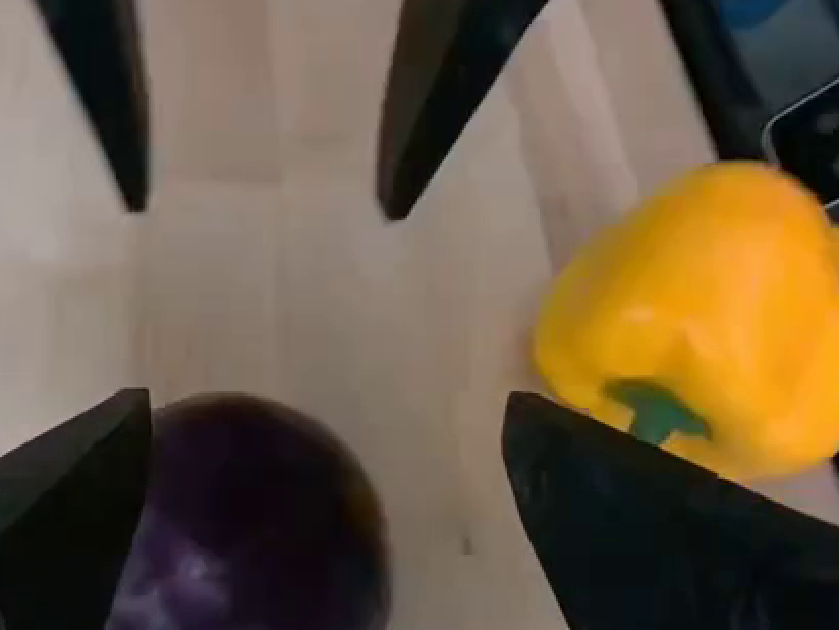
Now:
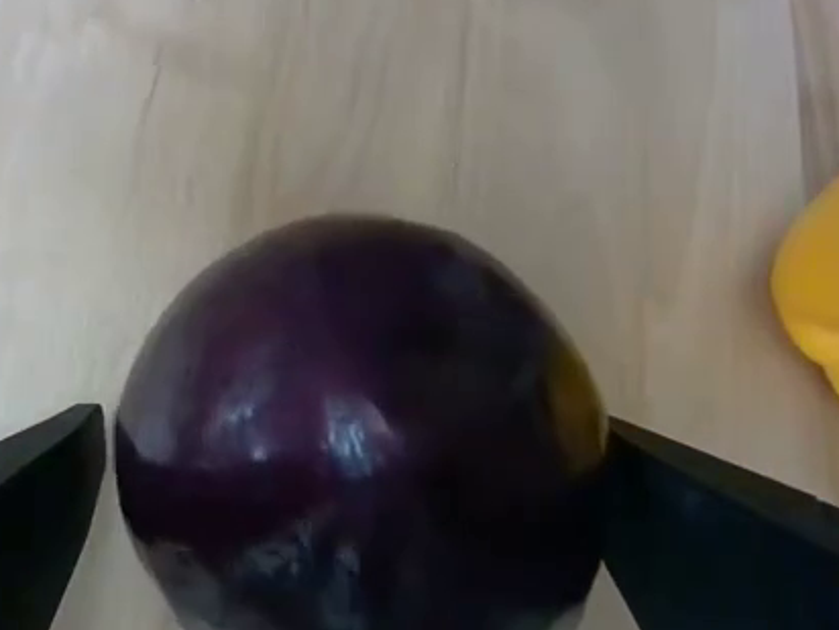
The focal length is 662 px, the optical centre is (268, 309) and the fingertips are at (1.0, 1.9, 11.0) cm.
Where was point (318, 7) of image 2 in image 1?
[170, 221]
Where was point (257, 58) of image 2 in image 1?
[130, 268]
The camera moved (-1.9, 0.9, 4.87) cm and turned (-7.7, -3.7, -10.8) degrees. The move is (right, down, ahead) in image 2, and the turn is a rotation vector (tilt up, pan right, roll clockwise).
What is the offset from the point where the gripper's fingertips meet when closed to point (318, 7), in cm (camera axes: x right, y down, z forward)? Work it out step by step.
Match in image 1: (170, 221)
Lens distortion: small
Corrected for the turn = (170, 221) rotated by (7.7, 3.7, 10.8) degrees = (238, 116)
Parallax in y = 116 − 7 = 109 px
Pixels from centre = 116 − 309 = -193 px
Depth = (focal length × move down − pixels from centre × move ahead) ÷ parallax = (662 × 0.9 − (-193) × 4.87) ÷ 109 = (595.8 − (-939.91)) ÷ 109 = 1535.71 ÷ 109 = 14.1 cm
Right of the camera = (x − centre x) × depth ÷ focal length = (318 − 268) × 14.1 ÷ 662 = 1.1 cm
Down from the camera = (y − centre y) × depth ÷ focal length = (7 − 309) × 14.1 ÷ 662 = -6.4 cm
From the fingertips = (right, down, depth) − fingertips = (1.1, -6.4, 14.1) − (1.0, 1.9, 11.0) = (0.1, -8.3, 3.1) cm
Between the fingers? no
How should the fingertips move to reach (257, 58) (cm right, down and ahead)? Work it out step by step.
Match in image 1: (130, 268)
Lens distortion: small
Corrected for the turn = (130, 268) rotated by (7.7, 3.7, 10.8) degrees = (190, 157)
Parallax in y = 157 − 58 = 99 px
Pixels from centre = 157 − 309 = -152 px
Depth = (focal length × move down − pixels from centre × move ahead) ÷ parallax = (662 × 0.9 − (-152) × 4.87) ÷ 99 = (595.8 − (-740.24)) ÷ 99 = 1336.04 ÷ 99 = 13.5 cm
Right of the camera = (x − centre x) × depth ÷ focal length = (257 − 268) × 13.5 ÷ 662 = -0.2 cm
Down from the camera = (y − centre y) × depth ÷ focal length = (58 − 309) × 13.5 ÷ 662 = -5.1 cm
From the fingertips = (right, down, depth) − fingertips = (-0.2, -5.1, 13.5) − (1.0, 1.9, 11.0) = (-1.2, -7.0, 2.5) cm
Between the fingers? no
